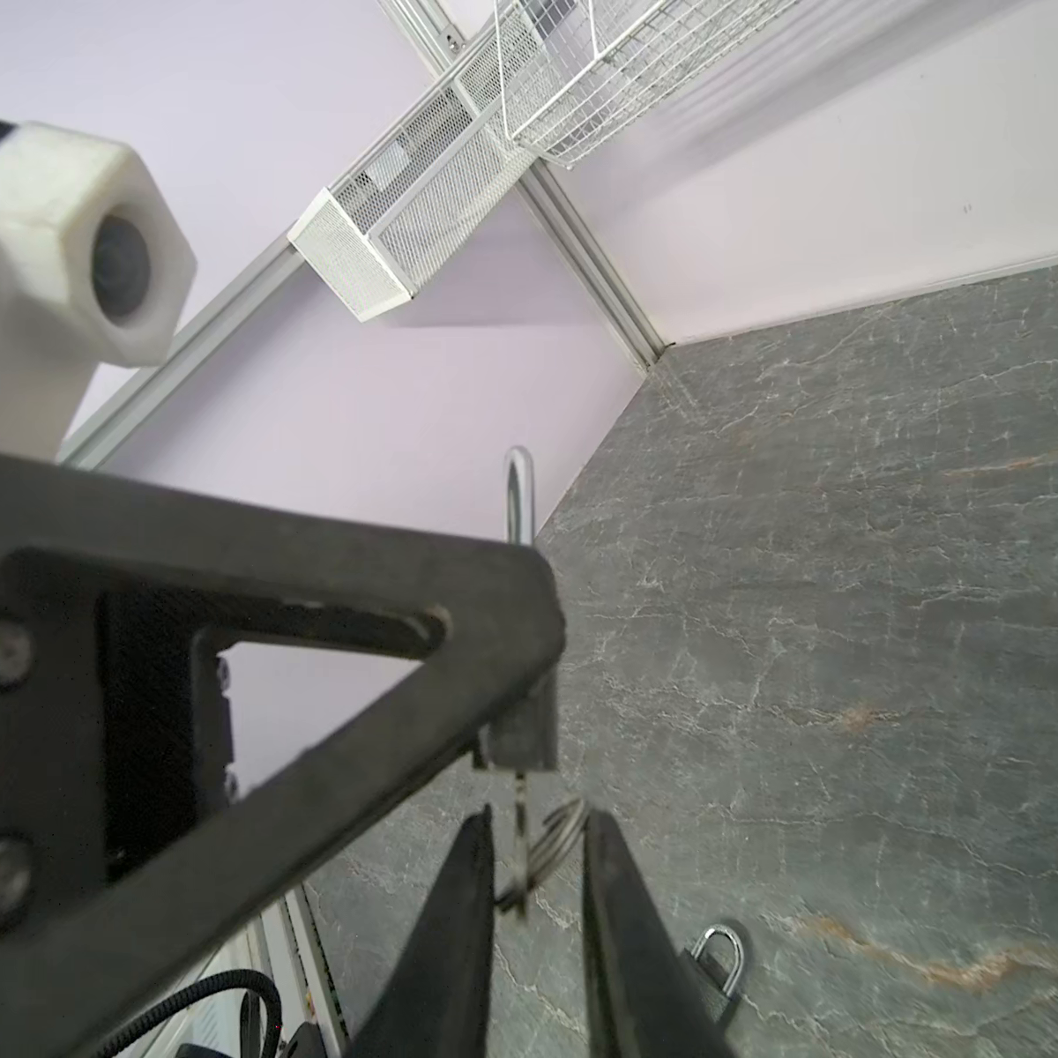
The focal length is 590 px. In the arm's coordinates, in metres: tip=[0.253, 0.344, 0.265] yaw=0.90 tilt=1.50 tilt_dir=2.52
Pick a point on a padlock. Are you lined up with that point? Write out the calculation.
Padlock: at (717, 975)
Spot straight below the gripper: (529, 848)
Offset right in the picture ~ -0.088 m (as if seen from straight overhead; perspective puts the point's pixel right of the landing spot)
Offset up in the picture ~ 0.082 m (as if seen from straight overhead; perspective puts the point's pixel below the landing spot)
Picture right, in the arm's axes = (cos(yaw), sin(yaw)) = (cos(0.90), sin(0.90)) = (0.622, 0.783)
Picture up, in the arm's axes = (-sin(yaw), cos(yaw)) = (-0.783, 0.622)
Move = offset right * picture right + offset up * picture up = -0.088 * (0.622, 0.783) + 0.082 * (-0.783, 0.622) = (-0.119, -0.018) m
Target = tip + move = (0.253, 0.344) + (-0.119, -0.018) = (0.134, 0.326) m
Length of the move = sqrt((-0.119)**2 + (-0.018)**2) = 0.120 m
Lined up (within 0.02 m)? 0.120 >= 0.02, so no
